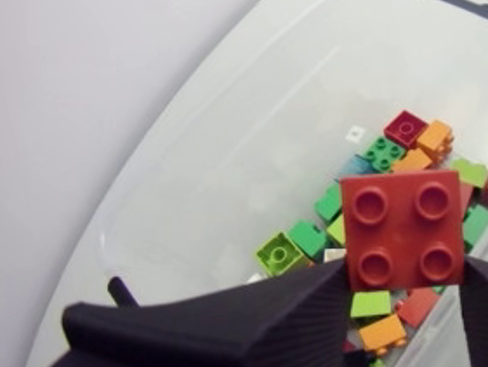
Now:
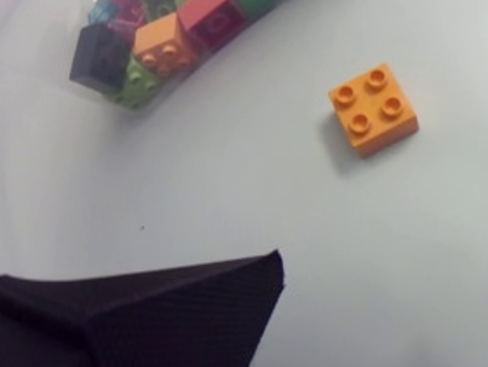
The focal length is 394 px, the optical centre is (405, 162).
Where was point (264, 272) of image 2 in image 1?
on the gripper
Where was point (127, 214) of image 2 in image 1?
out of view
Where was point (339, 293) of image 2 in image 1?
out of view
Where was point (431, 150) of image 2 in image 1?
out of view
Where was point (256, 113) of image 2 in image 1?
hidden
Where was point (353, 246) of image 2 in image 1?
out of view
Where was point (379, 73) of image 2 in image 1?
out of view
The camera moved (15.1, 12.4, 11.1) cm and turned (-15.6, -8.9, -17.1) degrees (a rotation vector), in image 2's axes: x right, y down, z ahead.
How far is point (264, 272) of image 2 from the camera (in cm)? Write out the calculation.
Same point in image 1: it moves with the camera, so can't triangulate
Depth: about 10.1 cm
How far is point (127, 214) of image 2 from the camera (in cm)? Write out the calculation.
Same point in image 1: out of view, so can't triangulate
Depth: about 19.8 cm
